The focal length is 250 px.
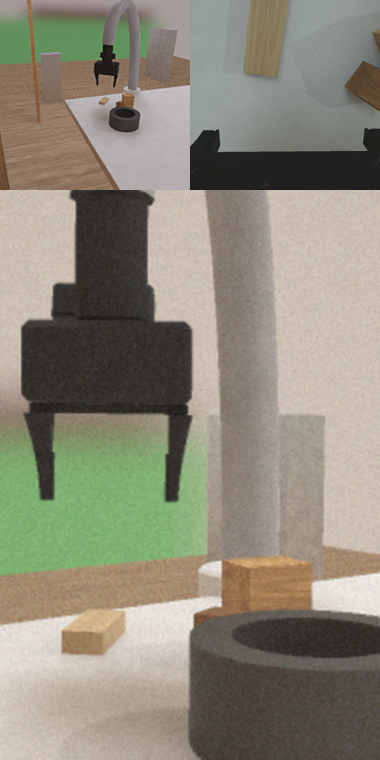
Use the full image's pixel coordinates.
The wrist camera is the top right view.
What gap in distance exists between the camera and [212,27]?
19.5 cm

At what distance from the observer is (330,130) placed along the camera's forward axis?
0.226 m

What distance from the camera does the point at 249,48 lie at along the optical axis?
0.187 metres

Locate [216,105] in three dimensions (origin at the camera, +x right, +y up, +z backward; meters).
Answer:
(-0.059, -0.009, -0.214)

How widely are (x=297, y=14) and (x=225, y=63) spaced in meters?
0.069

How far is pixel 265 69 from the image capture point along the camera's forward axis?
0.192 metres

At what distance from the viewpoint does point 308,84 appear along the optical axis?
0.213 m

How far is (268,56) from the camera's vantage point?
18.9cm

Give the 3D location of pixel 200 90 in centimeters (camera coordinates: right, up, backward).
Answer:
(-7.1, 0.4, -20.9)

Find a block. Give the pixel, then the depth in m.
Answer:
(374, 86), 0.185 m

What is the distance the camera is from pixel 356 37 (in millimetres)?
204

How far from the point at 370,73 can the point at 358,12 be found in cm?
5.0

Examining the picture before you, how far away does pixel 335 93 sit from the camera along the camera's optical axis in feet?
0.709
